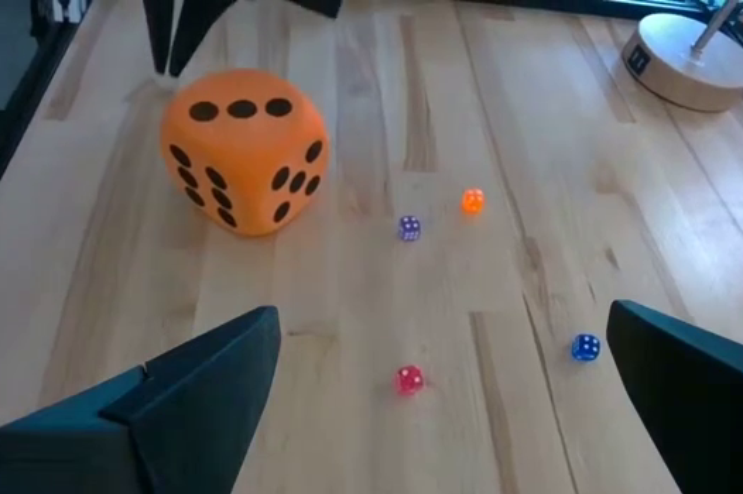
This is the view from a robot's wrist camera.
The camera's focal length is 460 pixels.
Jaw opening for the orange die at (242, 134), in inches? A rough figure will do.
4 inches
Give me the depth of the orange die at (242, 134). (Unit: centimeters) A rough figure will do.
27 centimeters
